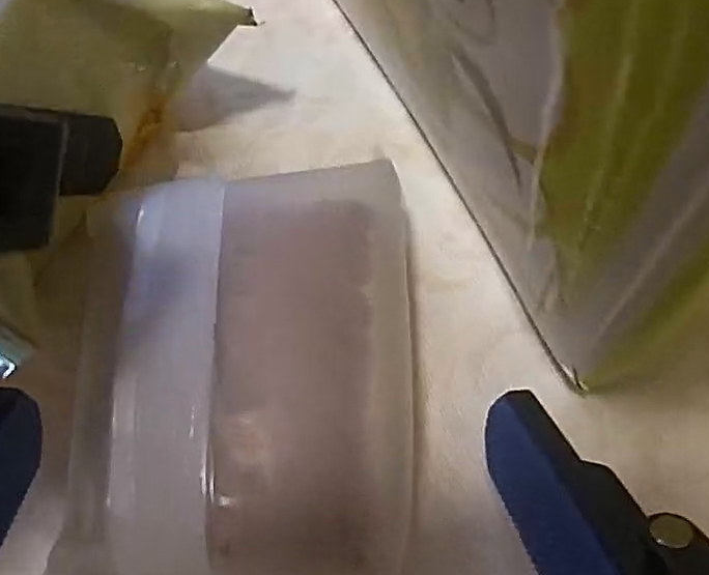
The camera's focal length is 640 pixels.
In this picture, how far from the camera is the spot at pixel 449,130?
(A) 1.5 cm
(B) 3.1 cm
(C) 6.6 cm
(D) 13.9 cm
(D)
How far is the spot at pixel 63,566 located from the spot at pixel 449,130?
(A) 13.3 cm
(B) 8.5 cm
(A)
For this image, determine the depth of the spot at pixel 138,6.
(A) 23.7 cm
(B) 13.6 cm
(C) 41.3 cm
(B)
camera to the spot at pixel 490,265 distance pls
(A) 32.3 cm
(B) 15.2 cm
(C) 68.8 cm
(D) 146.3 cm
(B)
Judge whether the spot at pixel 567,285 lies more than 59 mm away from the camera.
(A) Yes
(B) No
(A)
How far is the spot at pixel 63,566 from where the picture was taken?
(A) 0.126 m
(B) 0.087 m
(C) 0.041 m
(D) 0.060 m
(A)
